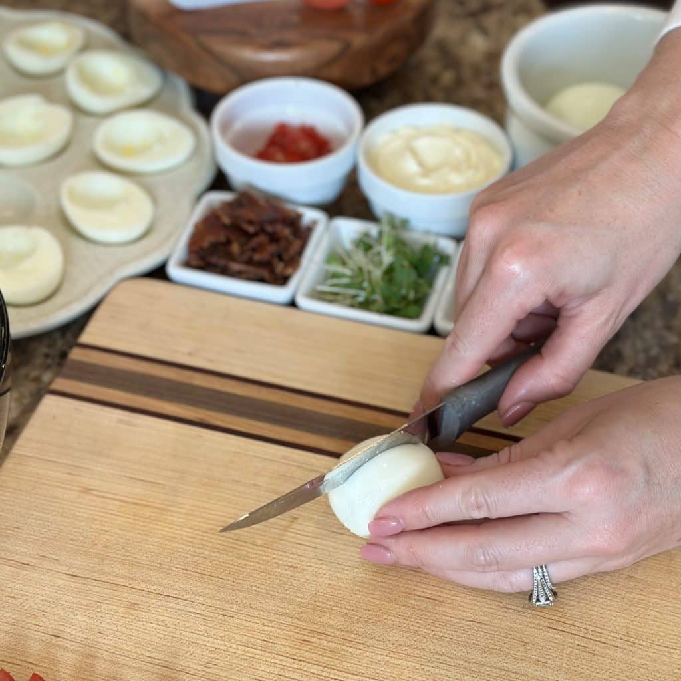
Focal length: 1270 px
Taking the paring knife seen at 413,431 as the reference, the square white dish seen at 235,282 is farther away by 0.105 m.
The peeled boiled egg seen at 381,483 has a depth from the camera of 0.558 m.
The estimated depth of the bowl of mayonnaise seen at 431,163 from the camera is 0.728 m.
